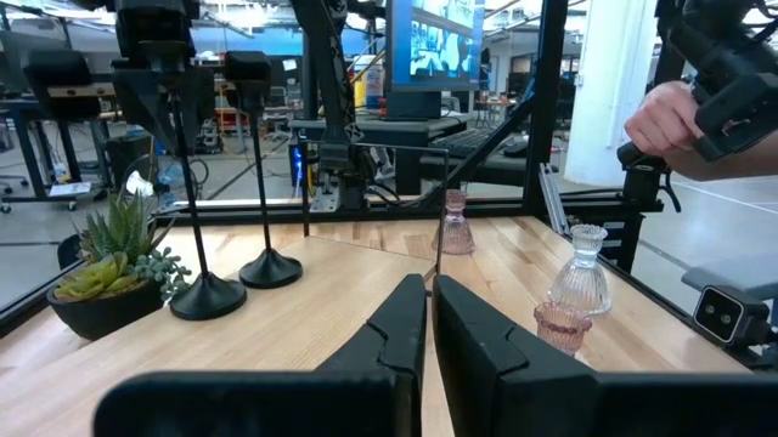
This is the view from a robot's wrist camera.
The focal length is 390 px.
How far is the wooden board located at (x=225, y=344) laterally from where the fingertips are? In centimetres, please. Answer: 15.5 cm to the left
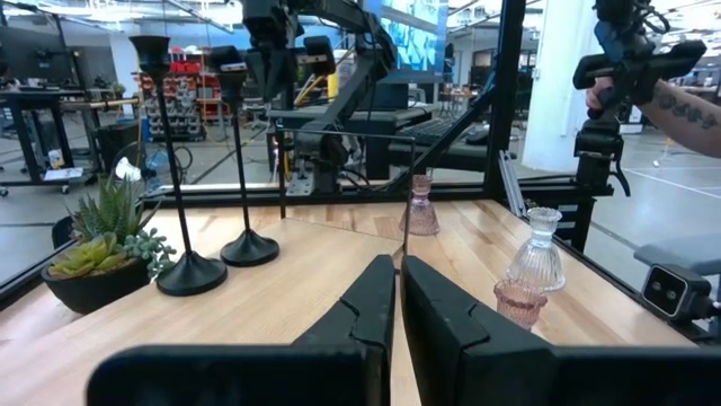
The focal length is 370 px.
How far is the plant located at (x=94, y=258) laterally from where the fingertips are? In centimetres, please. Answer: 30.0 cm to the left
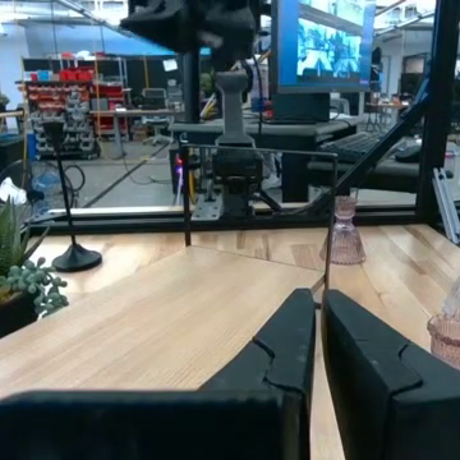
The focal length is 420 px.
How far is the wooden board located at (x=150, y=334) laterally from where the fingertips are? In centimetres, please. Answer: 12.8 cm to the left
